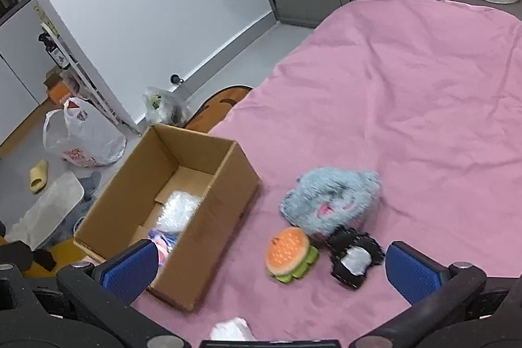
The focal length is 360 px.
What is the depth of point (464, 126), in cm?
40.6
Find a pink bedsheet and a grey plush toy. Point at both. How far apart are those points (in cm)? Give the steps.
Pink bedsheet: at (499, 132), depth ≈ 37.8 cm
Grey plush toy: at (327, 198), depth ≈ 35.1 cm
Difference in the image plane ≈ 24.1 cm
Depth difference = 37.8 − 35.1 = 2.7 cm
Total distance = √(difference in the image plane² + depth difference²) = √(24.1² + 2.7²) = 24.3 cm
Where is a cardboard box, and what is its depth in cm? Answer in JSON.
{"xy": [171, 159], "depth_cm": 51.8}
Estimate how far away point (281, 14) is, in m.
1.732
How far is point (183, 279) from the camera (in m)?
0.351
